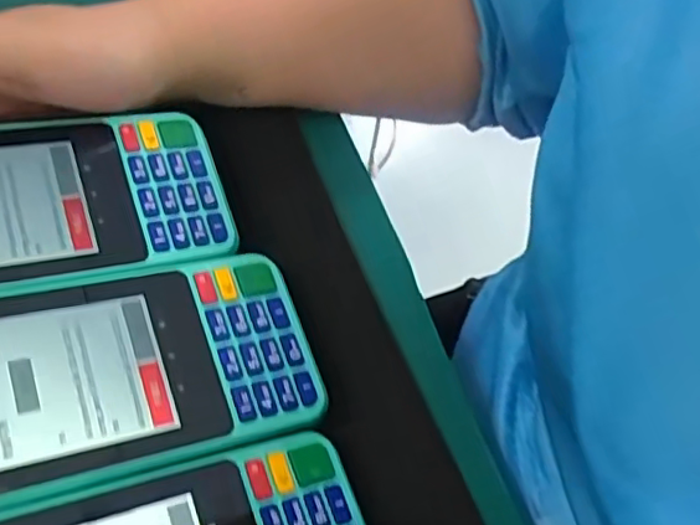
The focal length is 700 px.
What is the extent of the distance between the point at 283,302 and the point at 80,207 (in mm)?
88

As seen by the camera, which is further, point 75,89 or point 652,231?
point 75,89

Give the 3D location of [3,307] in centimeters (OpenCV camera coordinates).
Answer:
(-12.1, 1.5, 23.1)

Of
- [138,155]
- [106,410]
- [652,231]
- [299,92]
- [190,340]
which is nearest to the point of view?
[652,231]

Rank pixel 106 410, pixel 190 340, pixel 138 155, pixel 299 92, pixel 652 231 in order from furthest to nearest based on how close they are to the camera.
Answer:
pixel 299 92 > pixel 138 155 > pixel 190 340 > pixel 106 410 > pixel 652 231

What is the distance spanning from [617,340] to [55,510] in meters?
0.17

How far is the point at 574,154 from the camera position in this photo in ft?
0.69

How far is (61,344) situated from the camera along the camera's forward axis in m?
0.23

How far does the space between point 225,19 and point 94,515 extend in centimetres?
21.2

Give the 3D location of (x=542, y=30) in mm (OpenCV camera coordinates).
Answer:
(78, -95, 306)

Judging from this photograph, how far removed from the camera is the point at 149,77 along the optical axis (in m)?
0.29

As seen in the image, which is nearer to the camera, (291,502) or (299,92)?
(291,502)

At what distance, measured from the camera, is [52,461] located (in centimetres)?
21.2

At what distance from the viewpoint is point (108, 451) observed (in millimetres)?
221

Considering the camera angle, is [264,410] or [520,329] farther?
[520,329]

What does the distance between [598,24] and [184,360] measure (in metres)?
0.17

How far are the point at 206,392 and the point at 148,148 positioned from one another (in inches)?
4.34

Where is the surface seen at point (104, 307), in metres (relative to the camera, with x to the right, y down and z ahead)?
(-0.089, 0.016, 0.245)

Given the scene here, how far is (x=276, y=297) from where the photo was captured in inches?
10.74

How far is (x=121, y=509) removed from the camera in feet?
0.70

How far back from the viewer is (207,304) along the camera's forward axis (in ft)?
0.86

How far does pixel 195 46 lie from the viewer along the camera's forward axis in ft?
0.99

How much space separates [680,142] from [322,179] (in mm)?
194
